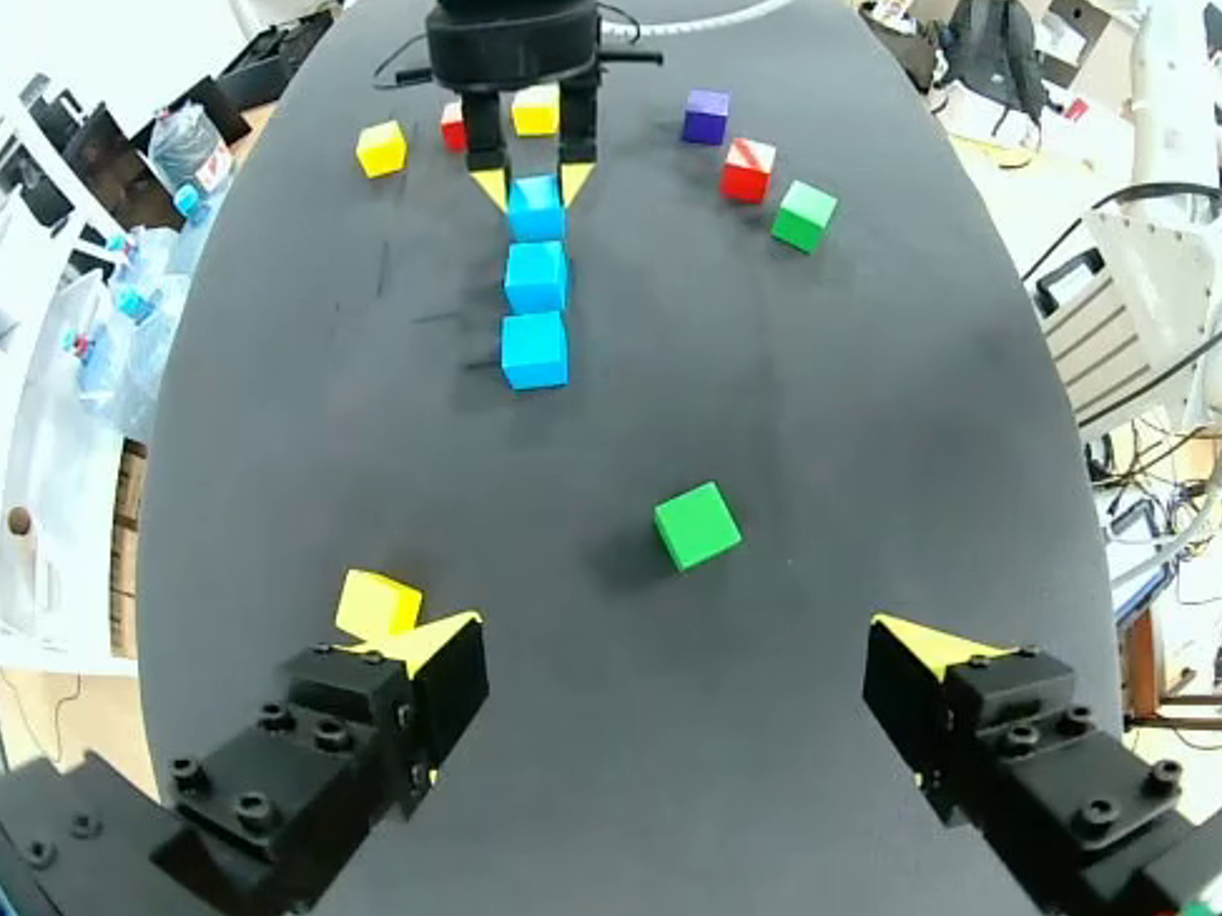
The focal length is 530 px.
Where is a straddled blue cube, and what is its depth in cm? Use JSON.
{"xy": [535, 337], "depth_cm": 25.9}
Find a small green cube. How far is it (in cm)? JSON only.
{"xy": [696, 530], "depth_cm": 23.0}
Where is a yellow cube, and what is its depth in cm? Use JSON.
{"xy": [385, 149], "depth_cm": 31.7}
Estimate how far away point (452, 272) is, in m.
0.306
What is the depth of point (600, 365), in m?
0.288
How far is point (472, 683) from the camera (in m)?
0.099
